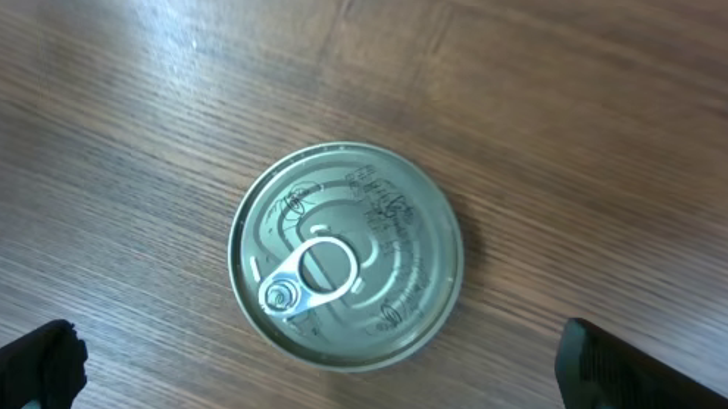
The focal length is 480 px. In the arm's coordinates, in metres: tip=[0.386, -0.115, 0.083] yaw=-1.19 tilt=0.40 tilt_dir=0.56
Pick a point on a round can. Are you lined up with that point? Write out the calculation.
Round can: pixel (346, 242)
Spot straight below the gripper: (331, 269)
Gap right in the image ≈ 0.005 m
Gap up in the image ≈ 0.009 m
Image right, in the arm's axes = (cos(yaw), sin(yaw)) = (cos(-1.19), sin(-1.19)) = (0.372, -0.928)
Image up, in the arm's axes = (-sin(yaw), cos(yaw)) = (0.928, 0.372)
Move = gap right * image right + gap up * image up = 0.005 * (0.372, -0.928) + 0.009 * (0.928, 0.372) = (0.010, -0.001) m
Target = tip + move = (0.386, -0.115) + (0.010, -0.001) = (0.396, -0.116) m
Distance to move = sqrt(0.010^2 + (-0.001)^2) = 0.010 m
Lined up (within 0.02 m)? 0.010 < 0.02, so yes
